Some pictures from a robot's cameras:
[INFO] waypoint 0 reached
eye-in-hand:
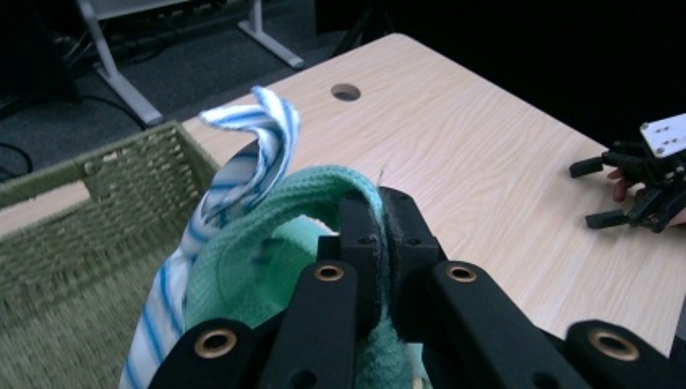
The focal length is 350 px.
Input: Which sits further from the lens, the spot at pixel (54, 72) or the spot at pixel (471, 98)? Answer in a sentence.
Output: The spot at pixel (54, 72) is further away.
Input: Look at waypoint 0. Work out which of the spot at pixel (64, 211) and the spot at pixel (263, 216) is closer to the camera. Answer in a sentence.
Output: That would be the spot at pixel (263, 216).
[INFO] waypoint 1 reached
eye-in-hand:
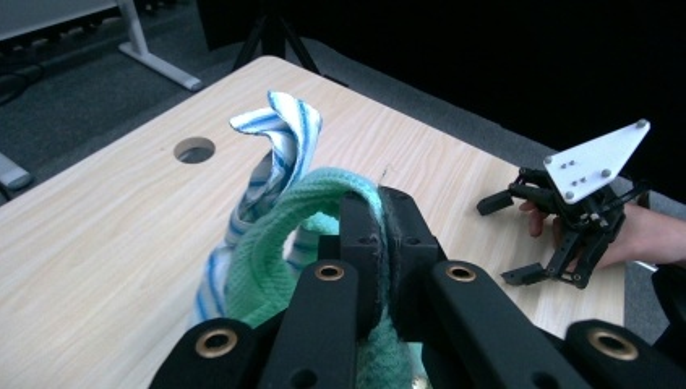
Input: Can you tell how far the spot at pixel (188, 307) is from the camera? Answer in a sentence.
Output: The spot at pixel (188, 307) sits about 12.4 inches away.
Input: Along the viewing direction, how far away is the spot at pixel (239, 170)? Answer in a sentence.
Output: It's 16.8 inches away.
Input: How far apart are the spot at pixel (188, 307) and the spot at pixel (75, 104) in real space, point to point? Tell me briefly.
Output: Best guess: 59.4 inches.
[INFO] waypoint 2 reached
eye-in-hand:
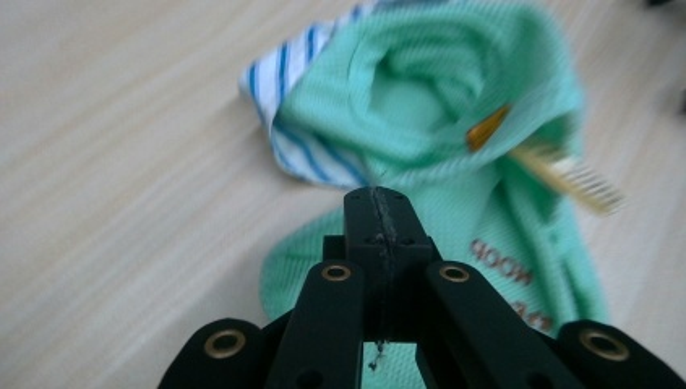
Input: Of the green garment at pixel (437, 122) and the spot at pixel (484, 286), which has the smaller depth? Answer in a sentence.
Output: Pretty sure it's the spot at pixel (484, 286).
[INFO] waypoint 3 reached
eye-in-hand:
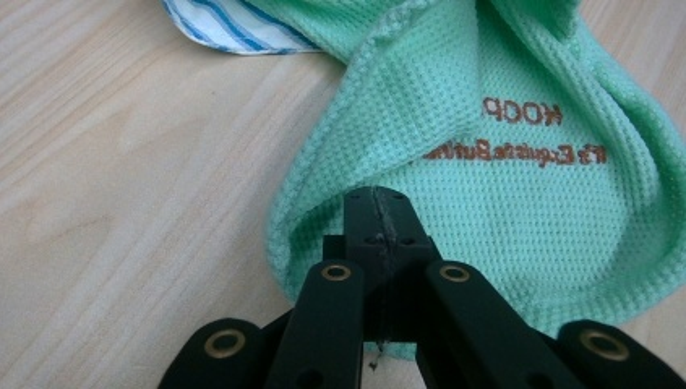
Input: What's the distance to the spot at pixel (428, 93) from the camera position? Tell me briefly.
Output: Roughly 3.8 inches.
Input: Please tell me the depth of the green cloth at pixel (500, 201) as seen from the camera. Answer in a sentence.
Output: I'd estimate 3.9 inches.
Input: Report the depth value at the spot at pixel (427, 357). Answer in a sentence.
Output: I'd say 2.8 inches.
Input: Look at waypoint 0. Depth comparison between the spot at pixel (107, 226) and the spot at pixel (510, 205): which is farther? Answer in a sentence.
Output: The spot at pixel (510, 205) is deeper.
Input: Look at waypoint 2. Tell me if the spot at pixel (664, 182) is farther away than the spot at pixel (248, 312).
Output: yes
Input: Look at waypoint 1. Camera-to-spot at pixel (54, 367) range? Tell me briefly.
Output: About 10.7 inches.
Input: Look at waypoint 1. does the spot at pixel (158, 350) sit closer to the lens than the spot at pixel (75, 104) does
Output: yes
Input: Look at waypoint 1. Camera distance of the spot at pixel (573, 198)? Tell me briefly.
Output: About 12.0 inches from the camera.
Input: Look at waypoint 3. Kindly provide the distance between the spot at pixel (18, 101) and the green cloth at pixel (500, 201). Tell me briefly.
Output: Around 6.2 inches, point to point.
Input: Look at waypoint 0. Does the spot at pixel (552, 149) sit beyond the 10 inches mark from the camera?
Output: yes
